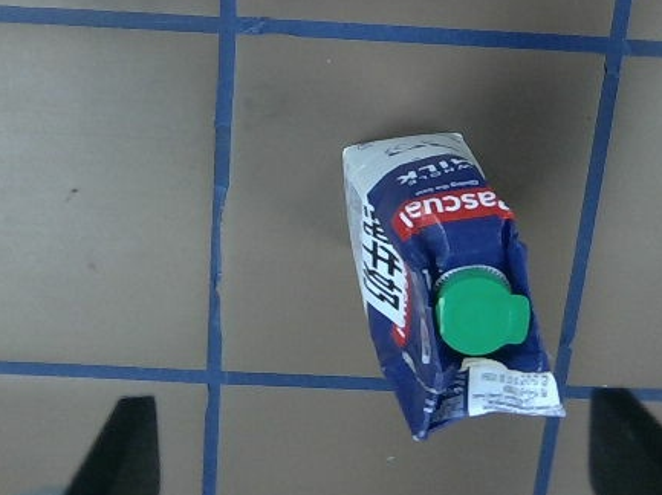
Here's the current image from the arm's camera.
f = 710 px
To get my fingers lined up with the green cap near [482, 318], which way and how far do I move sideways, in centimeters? 5 centimeters to the right, roughly.
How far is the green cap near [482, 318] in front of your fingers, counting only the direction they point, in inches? Approx. 4 inches.
